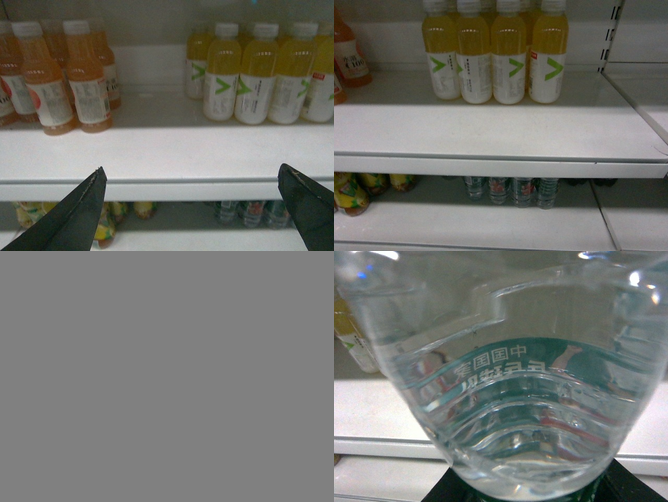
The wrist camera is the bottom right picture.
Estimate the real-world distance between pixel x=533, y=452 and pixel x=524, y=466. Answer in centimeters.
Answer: approx. 0.9 cm
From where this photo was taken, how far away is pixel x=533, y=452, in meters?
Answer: approx. 0.088 m
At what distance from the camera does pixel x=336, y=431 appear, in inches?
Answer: approx. 13.9 in
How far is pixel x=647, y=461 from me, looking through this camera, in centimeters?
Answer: approx. 26.7 cm
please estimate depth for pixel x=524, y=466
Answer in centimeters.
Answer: approx. 8.1 cm
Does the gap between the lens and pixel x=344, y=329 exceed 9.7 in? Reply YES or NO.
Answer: YES
